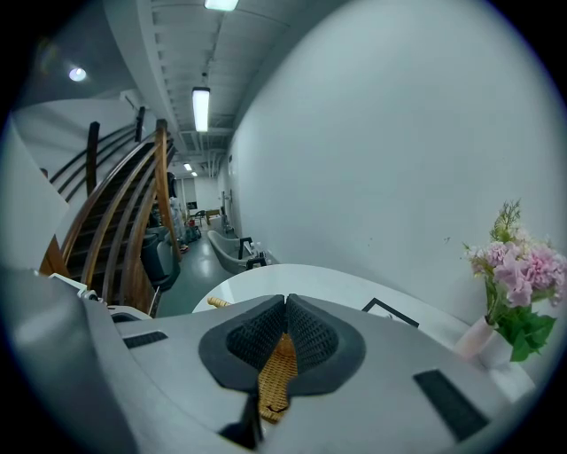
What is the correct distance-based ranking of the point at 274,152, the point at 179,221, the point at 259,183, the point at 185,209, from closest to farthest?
the point at 274,152, the point at 259,183, the point at 179,221, the point at 185,209

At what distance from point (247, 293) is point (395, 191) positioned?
23.29 inches

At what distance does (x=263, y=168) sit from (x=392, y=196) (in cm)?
115.2

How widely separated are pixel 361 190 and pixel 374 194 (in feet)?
0.177

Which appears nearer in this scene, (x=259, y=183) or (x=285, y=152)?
(x=285, y=152)

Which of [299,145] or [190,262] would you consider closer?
[299,145]

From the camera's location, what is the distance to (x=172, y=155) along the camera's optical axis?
8.374ft

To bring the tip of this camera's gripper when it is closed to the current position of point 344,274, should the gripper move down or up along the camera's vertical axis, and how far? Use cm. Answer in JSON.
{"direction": "down", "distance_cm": 12.4}

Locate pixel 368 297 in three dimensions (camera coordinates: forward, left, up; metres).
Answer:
(0.364, -0.265, -0.216)

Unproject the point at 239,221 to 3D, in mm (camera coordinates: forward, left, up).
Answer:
(2706, 961, 176)

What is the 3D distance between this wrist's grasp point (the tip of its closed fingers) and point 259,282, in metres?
0.409

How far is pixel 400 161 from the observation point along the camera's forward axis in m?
0.320

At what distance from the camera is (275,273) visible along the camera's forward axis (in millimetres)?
530

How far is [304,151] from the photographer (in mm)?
698

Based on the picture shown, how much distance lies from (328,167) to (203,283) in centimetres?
199.3

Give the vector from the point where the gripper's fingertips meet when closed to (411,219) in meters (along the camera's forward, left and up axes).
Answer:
(0.219, -0.394, 0.085)

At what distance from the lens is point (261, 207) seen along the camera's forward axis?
142.0 centimetres

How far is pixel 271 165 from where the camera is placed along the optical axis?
1080mm

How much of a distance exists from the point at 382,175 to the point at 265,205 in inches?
42.87

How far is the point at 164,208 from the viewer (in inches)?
71.56

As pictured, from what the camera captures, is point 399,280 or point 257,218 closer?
point 399,280

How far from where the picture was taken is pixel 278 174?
3.281 feet

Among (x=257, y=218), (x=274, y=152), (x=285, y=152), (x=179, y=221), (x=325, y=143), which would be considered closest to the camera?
(x=325, y=143)

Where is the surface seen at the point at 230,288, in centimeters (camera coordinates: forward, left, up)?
(44.0, 19.7, -21.1)

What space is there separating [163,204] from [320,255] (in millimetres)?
2569

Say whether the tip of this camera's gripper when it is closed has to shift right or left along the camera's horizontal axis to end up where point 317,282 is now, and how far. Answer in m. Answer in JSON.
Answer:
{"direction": "right", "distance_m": 0.122}

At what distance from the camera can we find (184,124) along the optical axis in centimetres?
206.7
